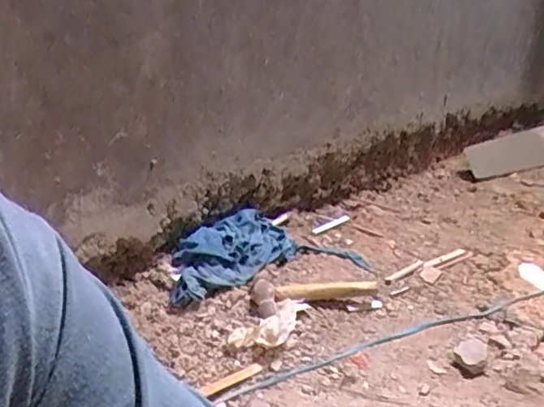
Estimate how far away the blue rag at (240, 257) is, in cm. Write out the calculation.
Opposite edges: (170, 295), (293, 242)
Actual size ≈ 27.9 cm
Size in pixels = sqrt((293 - 170)^2 + (295 - 242)^2) = 134 px
Focal length ≈ 580 px
Distance = focal length * actual size / size in pixels = 580 * 27.9 / 134 = 120.8 cm
